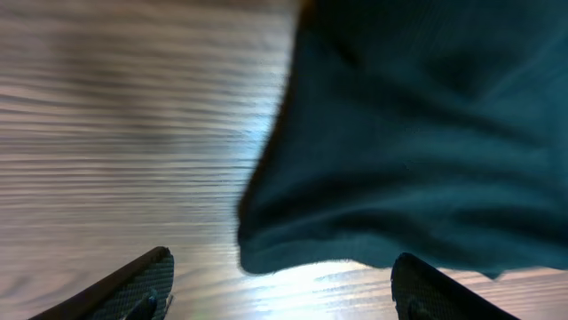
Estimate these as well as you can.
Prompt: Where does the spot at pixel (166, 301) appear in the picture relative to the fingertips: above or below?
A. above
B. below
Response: B. below

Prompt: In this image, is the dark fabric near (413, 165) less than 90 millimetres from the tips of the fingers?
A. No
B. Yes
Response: B. Yes

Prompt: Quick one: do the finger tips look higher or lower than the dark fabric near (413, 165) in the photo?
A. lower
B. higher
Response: A. lower

